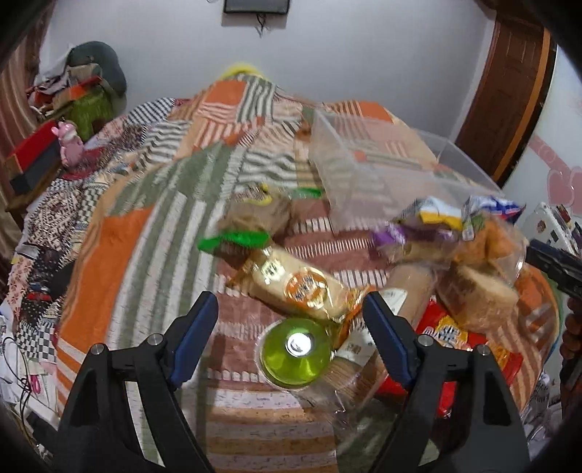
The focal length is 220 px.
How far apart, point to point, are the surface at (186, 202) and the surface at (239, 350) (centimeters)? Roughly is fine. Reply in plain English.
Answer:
The surface at (239, 350) lies at a distance from the surface at (186, 202) of about 16 cm.
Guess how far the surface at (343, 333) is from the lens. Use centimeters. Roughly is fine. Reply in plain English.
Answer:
The surface at (343, 333) is at a depth of 13 cm.
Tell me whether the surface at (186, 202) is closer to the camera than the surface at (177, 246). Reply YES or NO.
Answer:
NO
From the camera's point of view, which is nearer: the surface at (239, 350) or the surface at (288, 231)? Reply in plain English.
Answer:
Comparing how far the surface at (239, 350) and the surface at (288, 231) are from the camera, the nearer is the surface at (239, 350).
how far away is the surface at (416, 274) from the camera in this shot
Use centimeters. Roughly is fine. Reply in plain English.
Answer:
The depth of the surface at (416, 274) is 14 cm.
